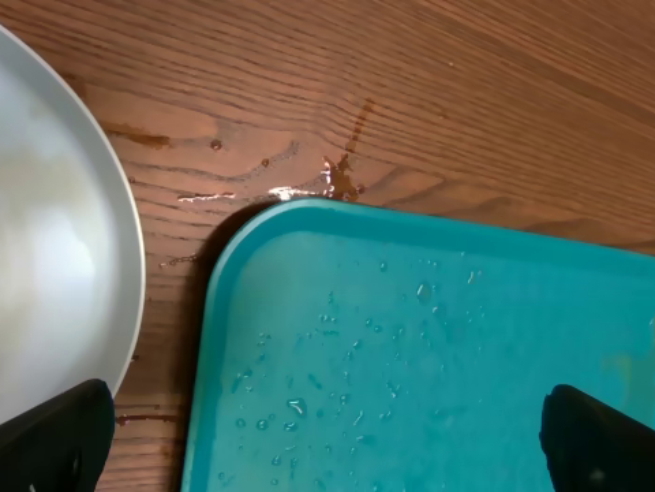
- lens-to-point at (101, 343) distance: 16.6 centimetres
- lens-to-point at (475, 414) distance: 27.4 centimetres
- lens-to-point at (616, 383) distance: 33.8 centimetres
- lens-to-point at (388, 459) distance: 24.5 centimetres
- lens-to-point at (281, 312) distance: 21.4 centimetres
